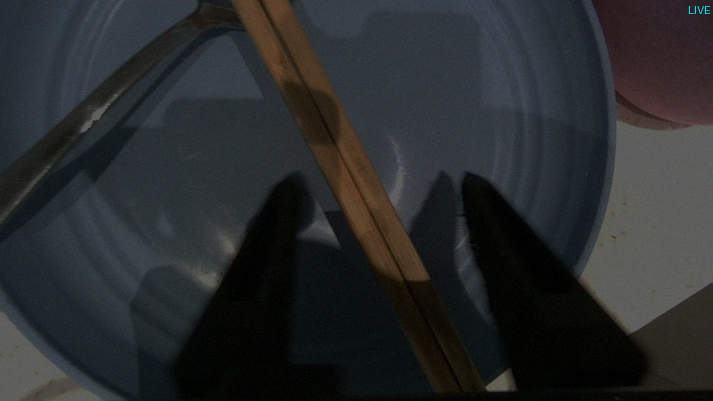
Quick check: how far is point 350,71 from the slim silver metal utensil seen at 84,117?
0.092 m or so.

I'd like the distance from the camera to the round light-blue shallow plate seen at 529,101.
0.138 m from the camera.

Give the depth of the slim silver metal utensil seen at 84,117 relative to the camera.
0.117 m.

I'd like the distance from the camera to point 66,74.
0.126 m from the camera.

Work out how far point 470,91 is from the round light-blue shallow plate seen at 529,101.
Approximately 0.022 m.

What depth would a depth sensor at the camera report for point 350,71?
Roughly 0.140 m from the viewpoint.

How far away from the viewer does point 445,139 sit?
Estimated at 0.143 m.

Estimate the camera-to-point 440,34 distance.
It's roughly 0.145 m from the lens.

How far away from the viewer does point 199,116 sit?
Estimated at 0.135 m.

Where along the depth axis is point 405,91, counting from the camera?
It's roughly 0.143 m from the lens.

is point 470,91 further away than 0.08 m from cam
yes

